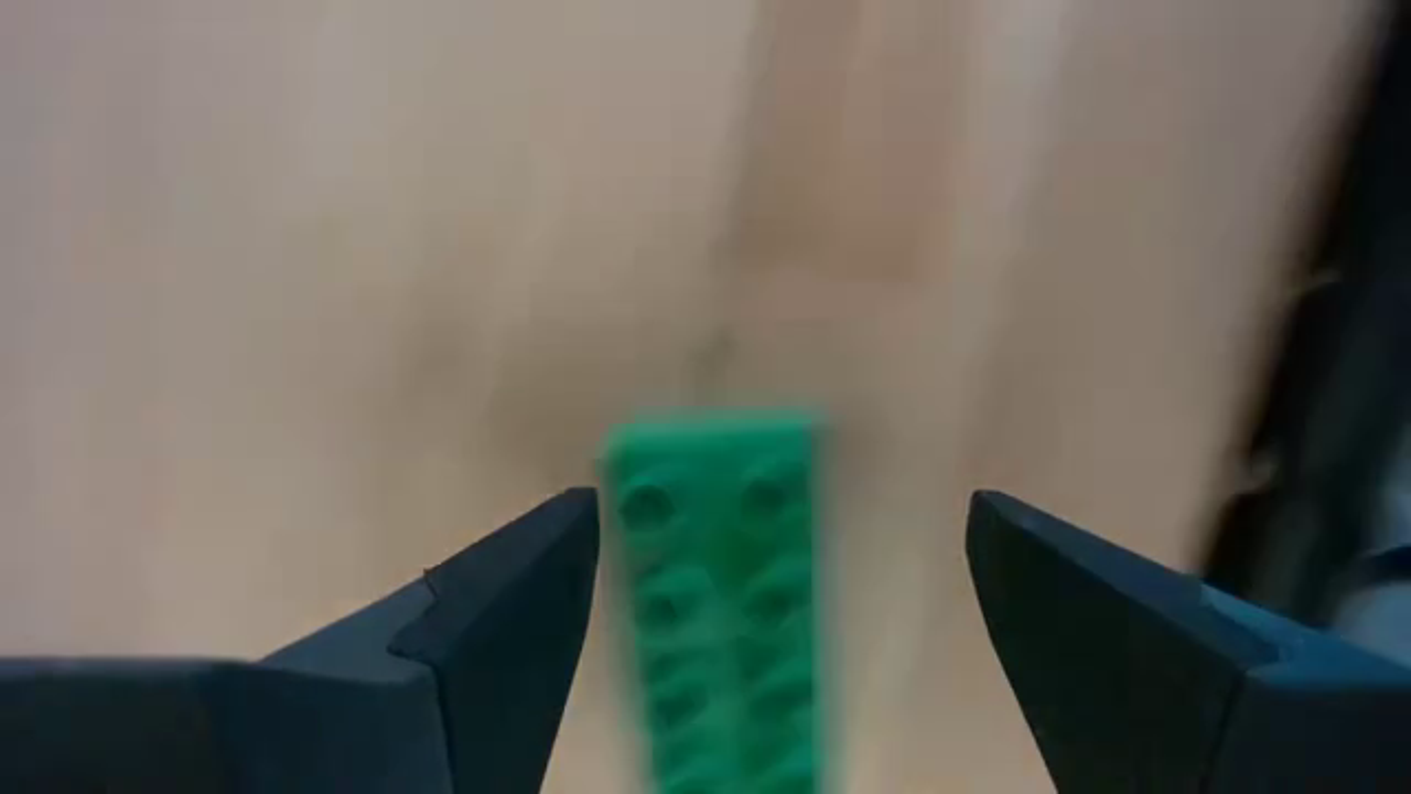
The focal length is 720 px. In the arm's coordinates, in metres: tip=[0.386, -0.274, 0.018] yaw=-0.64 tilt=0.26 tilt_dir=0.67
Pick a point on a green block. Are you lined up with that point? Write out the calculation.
Green block: at (717, 596)
Going straight down, the gripper lands at: (771, 515)
Offset right in the image: about -0.008 m
Offset up in the image: about -0.014 m
Image right, in the arm's axes = (cos(yaw), sin(yaw)) = (cos(-0.64), sin(-0.64)) = (0.802, -0.597)
Image up, in the arm's axes = (-sin(yaw), cos(yaw)) = (0.597, 0.802)
Move = offset right * image right + offset up * image up = -0.008 * (0.802, -0.597) + (-0.014) * (0.597, 0.802) = (-0.015, -0.006) m
Goal = tip + move = (0.386, -0.274) + (-0.015, -0.006) = (0.371, -0.280) m
Length of the move = sqrt((-0.015)^2 + (-0.006)^2) = 0.016 m
Lined up (within 0.02 m)? 0.016 < 0.02, so yes
